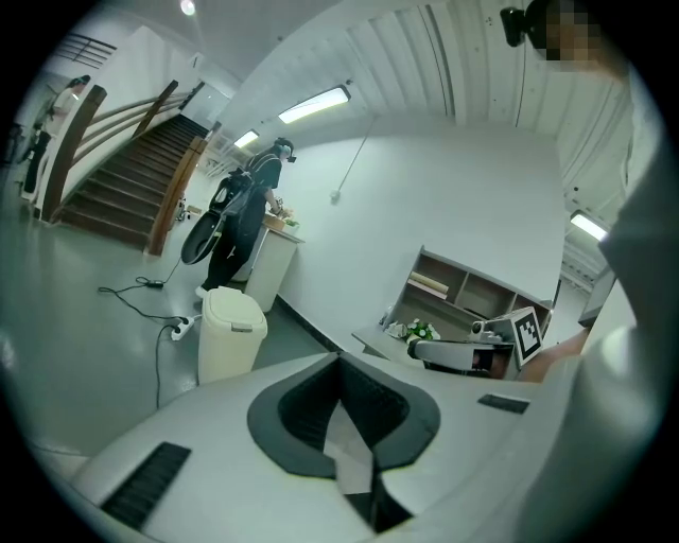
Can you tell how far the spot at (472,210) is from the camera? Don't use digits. ninety centimetres
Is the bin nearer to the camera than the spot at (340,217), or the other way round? the bin
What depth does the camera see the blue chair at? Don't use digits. not in the image
